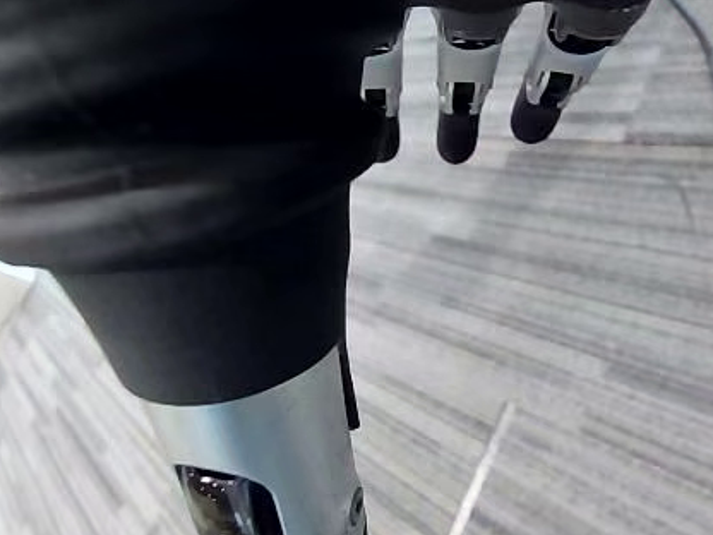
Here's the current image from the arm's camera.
What is the distance between the camera and the spot at (684, 177)?
A) 20.7 in
B) 13.3 in
Answer: A) 20.7 in
Compare the depth of the spot at (295, 338) and the spot at (653, 165); which is closer to the camera?
A) the spot at (295, 338)
B) the spot at (653, 165)
Answer: A) the spot at (295, 338)
100 in: is the spot at (69, 439) farther than that from the camera?
A) Yes
B) No
Answer: B) No
In this image, which is closer: the spot at (60, 455) or the spot at (484, 60)?
A) the spot at (60, 455)
B) the spot at (484, 60)
Answer: B) the spot at (484, 60)
Is the gap between the camera and the spot at (240, 508) smaller than 1 in?
A) No
B) Yes
Answer: A) No
Let me check the distance from the spot at (69, 439) to the spot at (240, 508).
A) 23.0 in
B) 4.9 in
C) 49.7 in
D) 10.7 in
Answer: C) 49.7 in
